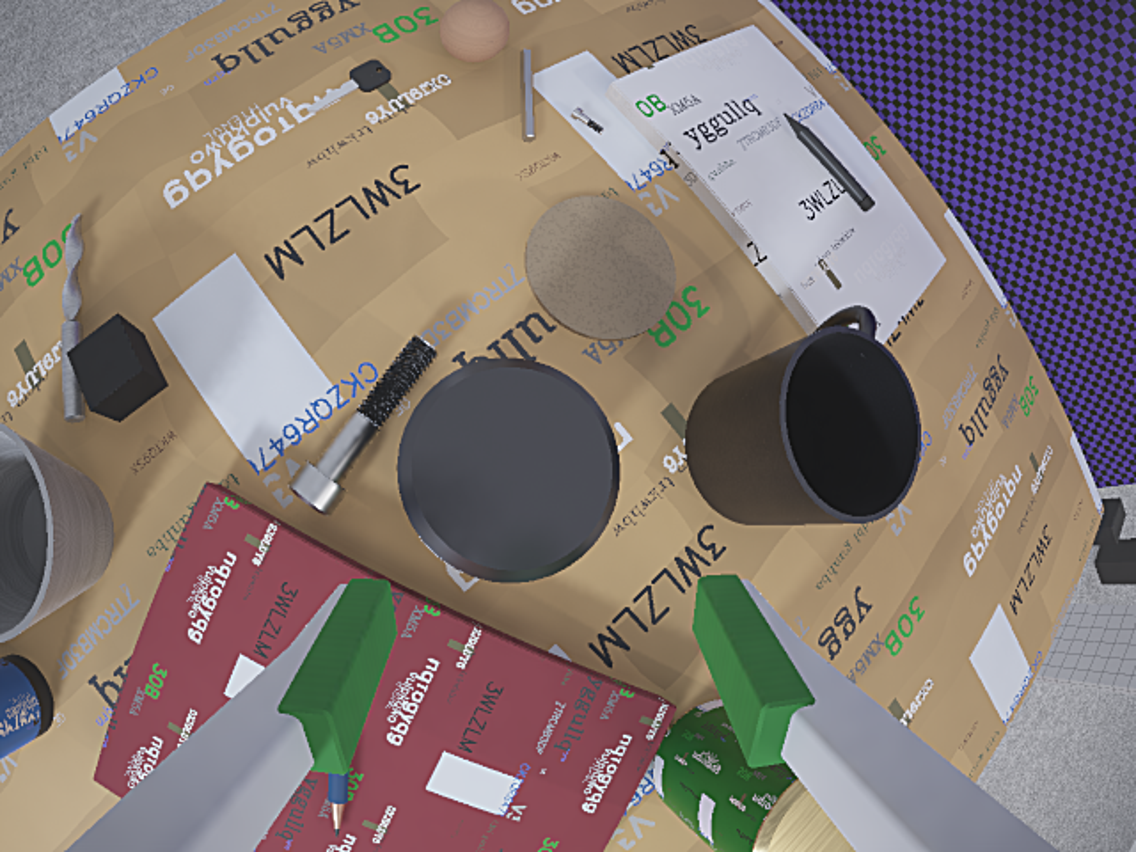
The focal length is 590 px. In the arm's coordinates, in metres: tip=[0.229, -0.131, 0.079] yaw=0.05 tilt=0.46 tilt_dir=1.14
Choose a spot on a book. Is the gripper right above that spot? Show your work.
Book: at (435, 721)
Where the gripper would land: (492, 575)
Offset right in the picture ≈ -0.015 m
Offset up in the picture ≈ -0.076 m
Picture right, in the arm's axes = (cos(yaw), sin(yaw)) = (cos(0.05), sin(0.05)) = (0.999, 0.050)
Picture up, in the arm's axes = (-sin(yaw), cos(yaw)) = (-0.050, 0.999)
Move = offset right · picture right + offset up · picture up = -0.015 · (0.999, 0.050) + (-0.076) · (-0.050, 0.999) = (-0.011, -0.077) m
Goal = tip + move = (0.229, -0.131) + (-0.011, -0.077) = (0.218, -0.208) m
Length of the move = √((-0.011)² + (-0.077)²) = 0.078 m
Lined up (within 0.02 m)? 0.078 ≥ 0.02, so no
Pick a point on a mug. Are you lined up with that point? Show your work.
Mug: at (828, 428)
Where the gripper would land: (492, 575)
Offset right in the picture ≈ 0.206 m
Offset up in the picture ≈ 0.062 m
Picture right, in the arm's axes = (cos(yaw), sin(yaw)) = (cos(0.05), sin(0.05)) = (0.999, 0.050)
Picture up, in the arm's axes = (-sin(yaw), cos(yaw)) = (-0.050, 0.999)
Move = offset right · picture right + offset up · picture up = 0.206 · (0.999, 0.050) + 0.062 · (-0.050, 0.999) = (0.203, 0.072) m
Goal = tip + move = (0.229, -0.131) + (0.203, 0.072) = (0.432, -0.059) m
Length of the move = √(0.203² + 0.072²) = 0.215 m
Lined up (within 0.02 m)? 0.215 ≥ 0.02, so no
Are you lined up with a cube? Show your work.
Cube: at (116, 370)
Where the gripper would land: (492, 575)
Offset right in the picture ≈ -0.165 m
Offset up in the picture ≈ 0.077 m
Picture right, in the arm's axes = (cos(yaw), sin(yaw)) = (cos(0.05), sin(0.05)) = (0.999, 0.050)
Picture up, in the arm's axes = (-sin(yaw), cos(yaw)) = (-0.050, 0.999)
Move = offset right · picture right + offset up · picture up = -0.165 · (0.999, 0.050) + 0.077 · (-0.050, 0.999) = (-0.169, 0.069) m
Goal = tip + move = (0.229, -0.131) + (-0.169, 0.069) = (0.060, -0.062) m
Length of the move = √((-0.169)² + 0.069²) = 0.183 m
Lined up (within 0.02 m)? 0.183 ≥ 0.02, so no
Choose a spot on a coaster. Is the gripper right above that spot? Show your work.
Coaster: at (600, 268)
Where the gripper would land: (492, 575)
Offset right in the picture ≈ 0.075 m
Offset up in the picture ≈ 0.149 m
Picture right, in the arm's axes = (cos(yaw), sin(yaw)) = (cos(0.05), sin(0.05)) = (0.999, 0.050)
Picture up, in the arm's axes = (-sin(yaw), cos(yaw)) = (-0.050, 0.999)
Move = offset right · picture right + offset up · picture up = 0.075 · (0.999, 0.050) + 0.149 · (-0.050, 0.999) = (0.067, 0.153) m
Goal = tip + move = (0.229, -0.131) + (0.067, 0.153) = (0.296, 0.022) m
Length of the move = √(0.067² + 0.153²) = 0.167 m
Lined up (within 0.02 m)? 0.167 ≥ 0.02, so no
